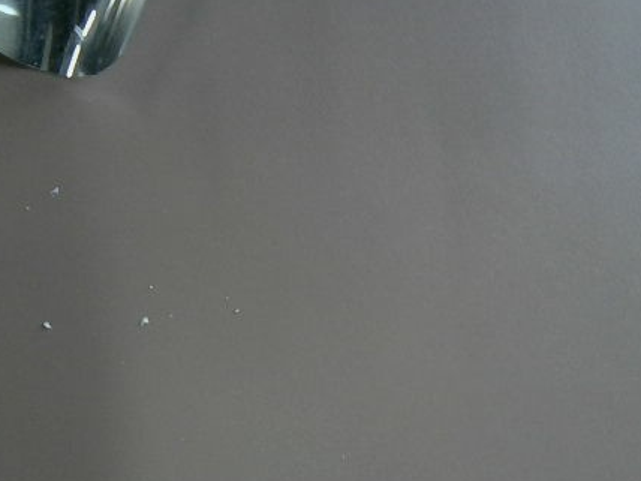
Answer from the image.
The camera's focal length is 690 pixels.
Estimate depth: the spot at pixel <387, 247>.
roughly 0.298 m
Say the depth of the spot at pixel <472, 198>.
roughly 0.299 m
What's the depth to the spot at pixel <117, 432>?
roughly 0.297 m
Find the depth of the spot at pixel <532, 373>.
roughly 0.307 m
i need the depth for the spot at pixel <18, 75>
roughly 0.283 m
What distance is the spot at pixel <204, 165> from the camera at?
roughly 0.290 m
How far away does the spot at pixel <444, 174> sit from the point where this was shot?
roughly 0.297 m
